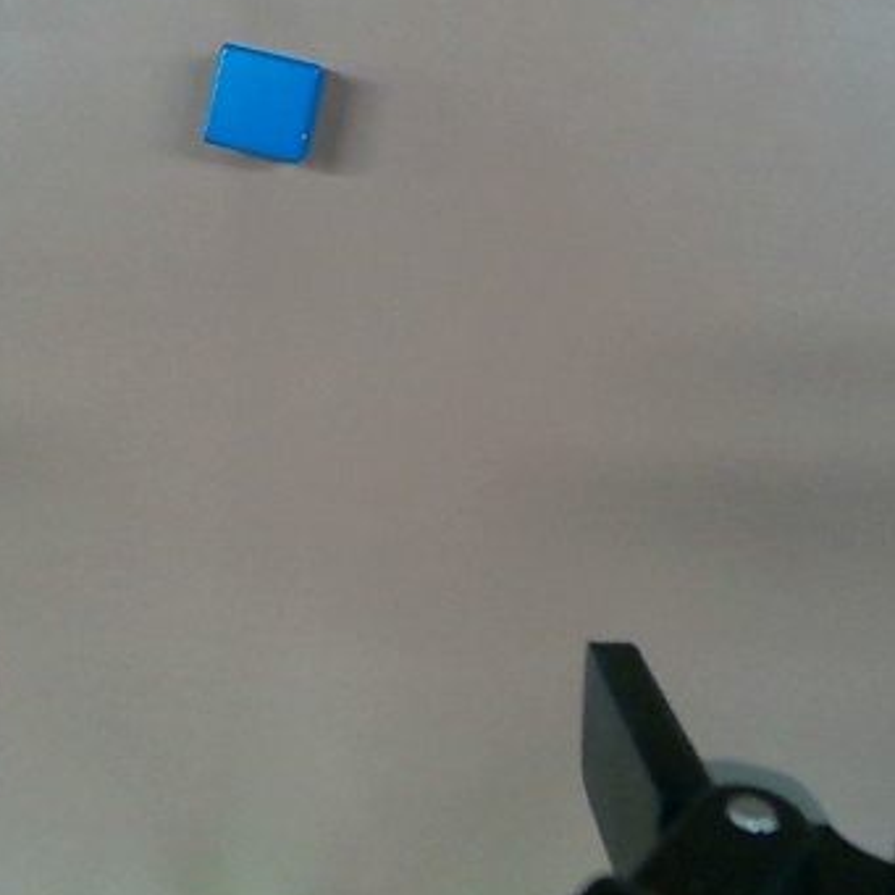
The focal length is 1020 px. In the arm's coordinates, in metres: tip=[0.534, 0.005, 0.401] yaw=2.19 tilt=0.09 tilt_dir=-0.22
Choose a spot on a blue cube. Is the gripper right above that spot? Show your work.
Blue cube: pixel (266, 95)
Going straight down, the gripper lands at: (387, 275)
Error right in the picture ~ -0.058 m
Error up in the picture ~ 0.098 m
Picture right, in the arm's axes = (cos(yaw), sin(yaw)) = (cos(2.19), sin(2.19)) = (-0.580, 0.814)
Picture up, in the arm's axes = (-sin(yaw), cos(yaw)) = (-0.814, -0.580)
Move = error right * picture right + error up * picture up = -0.058 * (-0.580, 0.814) + 0.098 * (-0.814, -0.580) = (-0.046, -0.104) m
Goal = tip + move = (0.534, 0.005) + (-0.046, -0.104) = (0.488, -0.099) m
Length of the move = sqrt((-0.046)**2 + (-0.104)**2) = 0.114 m
Lined up (within 0.02 m)? 0.114 >= 0.02, so no
